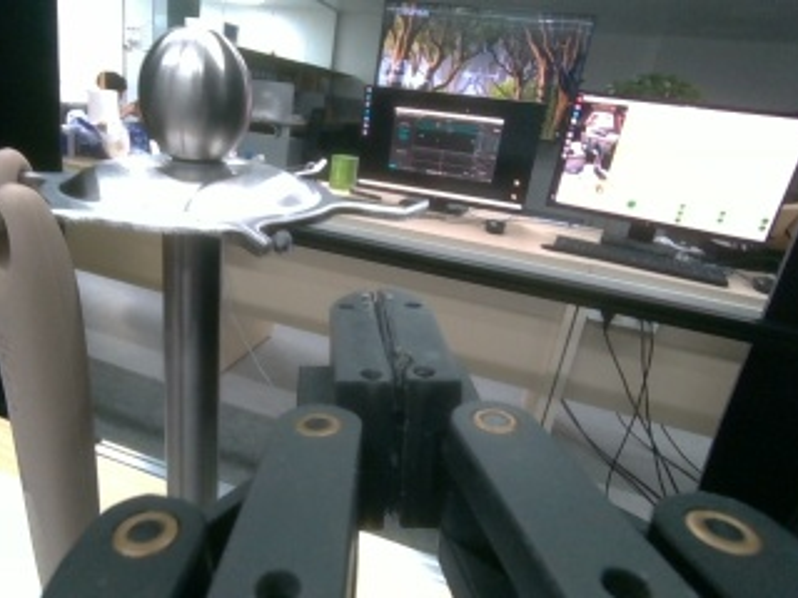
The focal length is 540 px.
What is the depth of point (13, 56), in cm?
124.6
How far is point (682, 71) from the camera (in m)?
3.782
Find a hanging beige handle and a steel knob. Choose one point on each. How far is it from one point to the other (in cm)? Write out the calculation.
Hanging beige handle: pixel (38, 362), depth ≈ 12.6 cm
Steel knob: pixel (195, 93), depth ≈ 14.2 cm
Gap in the image plane ≈ 7.7 cm
Depth gap = 14.2 - 12.6 = 1.6 cm
Straight-line distance = sqrt(gap in the image plane^2 + depth gap^2) = sqrt(7.7^2 + 1.6^2) = 7.9 cm
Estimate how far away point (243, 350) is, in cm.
218.0
